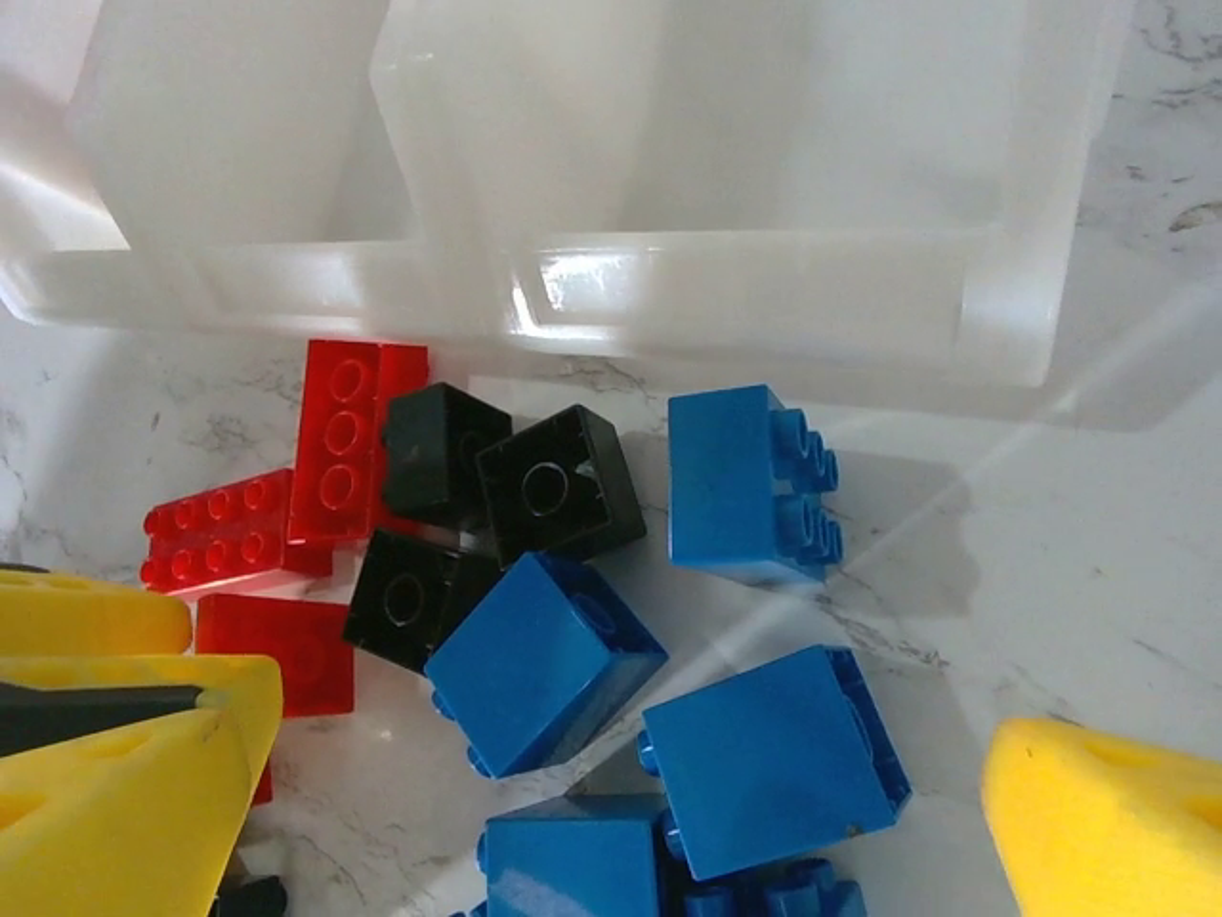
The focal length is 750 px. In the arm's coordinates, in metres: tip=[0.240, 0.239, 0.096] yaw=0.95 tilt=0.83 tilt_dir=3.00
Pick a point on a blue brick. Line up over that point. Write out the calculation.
Blue brick: at (774, 759)
Going straight down, the gripper lands at: (744, 733)
Error right in the picture: about 0.004 m
Error up in the picture: about -0.004 m
Picture right, in the arm's axes = (cos(yaw), sin(yaw)) = (cos(0.95), sin(0.95)) = (0.582, 0.813)
Picture up, in the arm's axes = (-sin(yaw), cos(yaw)) = (-0.813, 0.582)
Move = error right * picture right + error up * picture up = 0.004 * (0.582, 0.813) + (-0.004) * (-0.813, 0.582) = (0.006, 0.001) m
Goal = tip + move = (0.240, 0.239) + (0.006, 0.001) = (0.246, 0.240) m
Distance to move = sqrt(0.006^2 + 0.001^2) = 0.006 m
Lined up to begin with (within 0.02 m)? 0.006 < 0.02, so yes
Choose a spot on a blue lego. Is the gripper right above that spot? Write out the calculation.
Blue lego: at (548, 654)
Going straight down, the gripper lands at: (744, 733)
Error right in the picture: about -0.042 m
Error up in the picture: about 0.014 m
Picture right, in the arm's axes = (cos(yaw), sin(yaw)) = (cos(0.95), sin(0.95)) = (0.582, 0.813)
Picture up, in the arm's axes = (-sin(yaw), cos(yaw)) = (-0.813, 0.582)
Move = error right * picture right + error up * picture up = -0.042 * (0.582, 0.813) + 0.014 * (-0.813, 0.582) = (-0.036, -0.026) m
Goal = tip + move = (0.240, 0.239) + (-0.036, -0.026) = (0.204, 0.213) m
Distance to move = sqrt((-0.036)^2 + (-0.026)^2) = 0.044 m
Lined up (within 0.02 m)? 0.044 >= 0.02, so no
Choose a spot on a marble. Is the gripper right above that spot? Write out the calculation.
Marble: at (1033, 572)
Going straight down, the gripper lands at: (744, 733)
Error right in the picture: about 0.052 m
Error up in the picture: about 0.031 m
Picture right, in the arm's axes = (cos(yaw), sin(yaw)) = (cos(0.95), sin(0.95)) = (0.582, 0.813)
Picture up, in the arm's axes = (-sin(yaw), cos(yaw)) = (-0.813, 0.582)
Move = error right * picture right + error up * picture up = 0.052 * (0.582, 0.813) + 0.031 * (-0.813, 0.582) = (0.005, 0.060) m
Goal = tip + move = (0.240, 0.239) + (0.005, 0.060) = (0.245, 0.299) m
Distance to move = sqrt(0.005^2 + 0.060^2) = 0.060 m
Lined up (within 0.02 m)? 0.060 >= 0.02, so no
